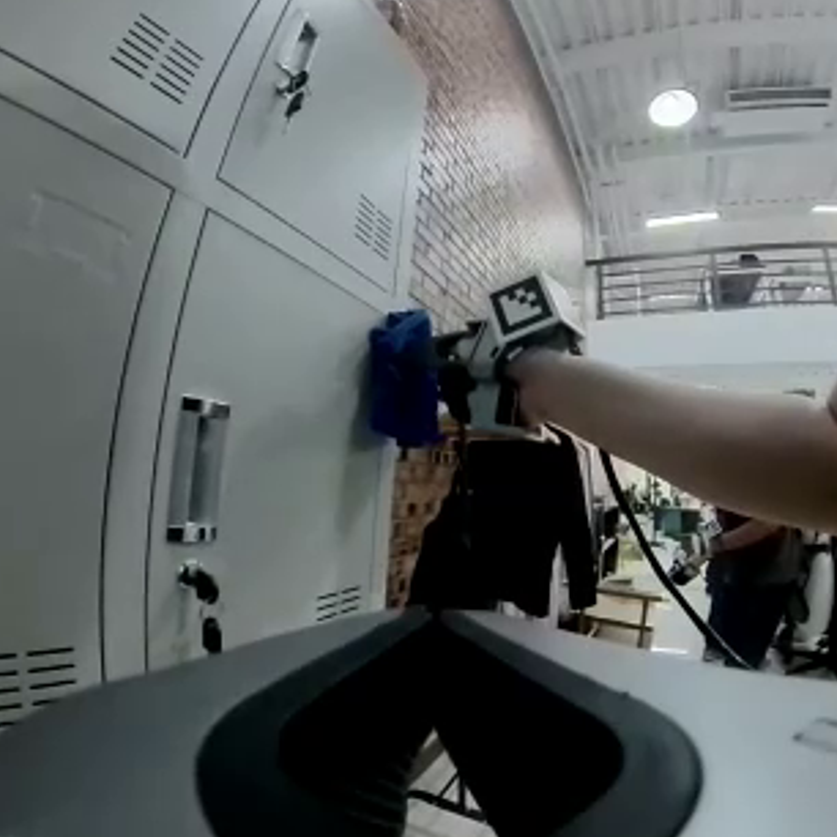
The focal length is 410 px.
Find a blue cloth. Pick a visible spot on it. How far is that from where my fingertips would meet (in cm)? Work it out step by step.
Where the fingertips would meet: pixel (460, 603), depth ~ 11.0 cm
Blue cloth: pixel (406, 362), depth ~ 46.4 cm
Forward = object depth - fingertip depth = 46.4 - 11.0 = 35.4 cm
Right of the fingertips ~ -3.8 cm
Down from the fingertips ~ -11.2 cm
Straight-line distance = sqrt(forward**2 + right**2 + down**2) = sqrt(35.4**2 + (-3.8)**2 + (-11.2)**2) = 37.3 cm
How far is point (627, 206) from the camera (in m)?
4.785
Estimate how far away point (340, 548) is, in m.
0.413
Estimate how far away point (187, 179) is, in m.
0.261
